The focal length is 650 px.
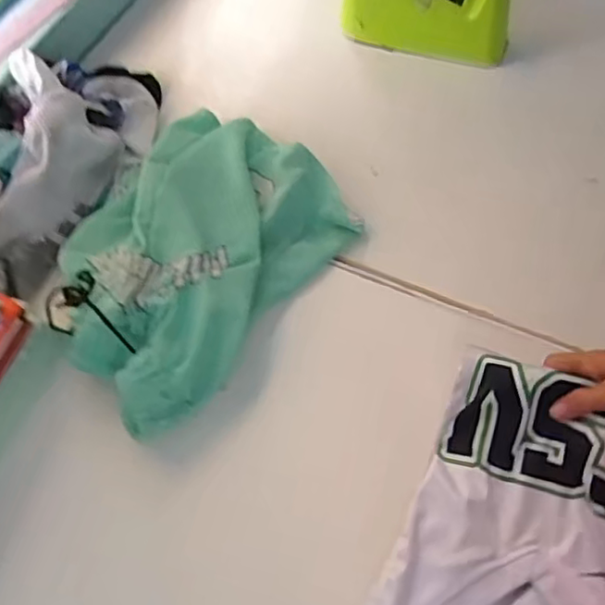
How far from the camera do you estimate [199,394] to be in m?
0.58

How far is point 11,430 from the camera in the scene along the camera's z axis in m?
0.66

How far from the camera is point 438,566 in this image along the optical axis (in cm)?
51.1

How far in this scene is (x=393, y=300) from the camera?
646mm

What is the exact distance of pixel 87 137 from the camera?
0.68 meters

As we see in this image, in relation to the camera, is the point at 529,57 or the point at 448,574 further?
the point at 529,57

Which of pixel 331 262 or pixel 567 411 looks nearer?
pixel 567 411

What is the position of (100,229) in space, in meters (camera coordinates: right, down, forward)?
(-0.200, -0.075, 0.660)

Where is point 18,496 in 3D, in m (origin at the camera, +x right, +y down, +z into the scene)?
(-0.275, 0.188, 0.664)

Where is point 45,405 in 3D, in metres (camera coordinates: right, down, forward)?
(-0.254, 0.101, 0.672)

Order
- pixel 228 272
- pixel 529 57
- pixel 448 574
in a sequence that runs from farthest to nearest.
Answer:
1. pixel 529 57
2. pixel 228 272
3. pixel 448 574

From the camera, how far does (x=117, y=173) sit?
0.70 meters

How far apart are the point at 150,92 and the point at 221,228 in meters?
0.23

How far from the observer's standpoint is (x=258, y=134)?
69.7 cm

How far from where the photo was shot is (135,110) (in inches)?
29.24

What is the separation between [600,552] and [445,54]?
1.851 ft

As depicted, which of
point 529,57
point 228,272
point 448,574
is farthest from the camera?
point 529,57

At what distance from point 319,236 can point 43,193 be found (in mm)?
271

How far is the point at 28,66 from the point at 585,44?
657 mm

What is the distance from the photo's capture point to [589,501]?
0.50 meters

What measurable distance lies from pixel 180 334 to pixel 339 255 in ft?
0.61

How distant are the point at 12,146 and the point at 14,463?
0.32 meters

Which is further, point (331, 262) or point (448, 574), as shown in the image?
point (331, 262)
